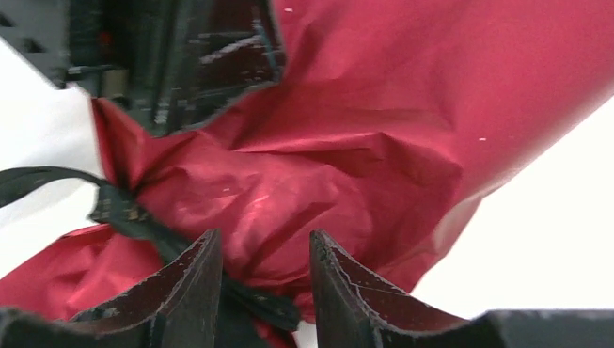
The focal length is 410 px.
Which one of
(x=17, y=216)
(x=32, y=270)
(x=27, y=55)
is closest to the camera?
(x=27, y=55)

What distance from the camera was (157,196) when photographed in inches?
7.22

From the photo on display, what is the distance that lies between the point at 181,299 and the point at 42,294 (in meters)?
0.123

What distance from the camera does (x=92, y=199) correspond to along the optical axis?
19.1cm

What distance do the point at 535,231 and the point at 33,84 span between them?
11.13 inches

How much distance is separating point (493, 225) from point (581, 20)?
0.112m

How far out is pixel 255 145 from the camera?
0.175 m

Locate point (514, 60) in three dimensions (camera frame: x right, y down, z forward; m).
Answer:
(0.077, -0.042, 0.162)

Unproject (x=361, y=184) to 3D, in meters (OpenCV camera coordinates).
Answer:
(0.024, 0.005, 0.182)

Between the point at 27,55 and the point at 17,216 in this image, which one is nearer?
the point at 27,55

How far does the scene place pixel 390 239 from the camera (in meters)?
0.182

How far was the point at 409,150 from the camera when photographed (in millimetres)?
168

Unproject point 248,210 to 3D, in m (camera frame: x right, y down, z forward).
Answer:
(-0.027, 0.016, 0.182)

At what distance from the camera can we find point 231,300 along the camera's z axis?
180 millimetres

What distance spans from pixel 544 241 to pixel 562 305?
0.036 meters

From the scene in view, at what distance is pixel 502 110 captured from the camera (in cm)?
16.3

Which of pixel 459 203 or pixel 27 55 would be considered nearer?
pixel 27 55

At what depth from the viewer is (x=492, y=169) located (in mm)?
170

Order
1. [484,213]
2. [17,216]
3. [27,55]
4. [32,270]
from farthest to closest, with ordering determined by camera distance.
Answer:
[484,213], [17,216], [32,270], [27,55]

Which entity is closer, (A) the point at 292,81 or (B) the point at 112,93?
(B) the point at 112,93

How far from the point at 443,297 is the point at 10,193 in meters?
0.227

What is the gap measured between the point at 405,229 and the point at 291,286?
0.191 feet

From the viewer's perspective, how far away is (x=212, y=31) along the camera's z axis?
0.134 meters
